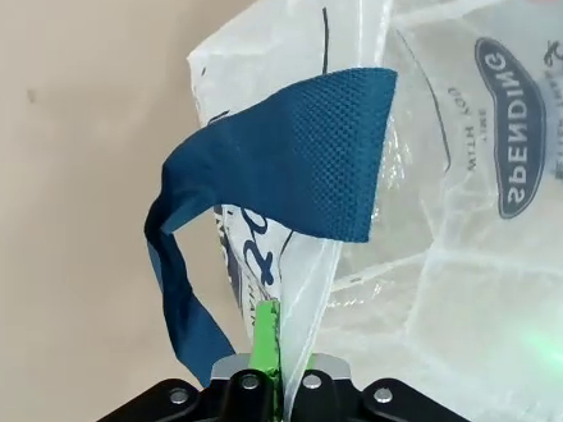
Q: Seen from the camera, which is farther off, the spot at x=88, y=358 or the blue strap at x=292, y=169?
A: The spot at x=88, y=358
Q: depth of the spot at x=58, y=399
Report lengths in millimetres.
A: ~398 millimetres
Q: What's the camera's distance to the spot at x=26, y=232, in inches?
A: ~14.6 inches
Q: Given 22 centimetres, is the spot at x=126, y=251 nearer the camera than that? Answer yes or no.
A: No
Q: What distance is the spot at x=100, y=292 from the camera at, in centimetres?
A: ~39.4 centimetres
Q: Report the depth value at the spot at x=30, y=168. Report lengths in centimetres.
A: ~36.3 centimetres
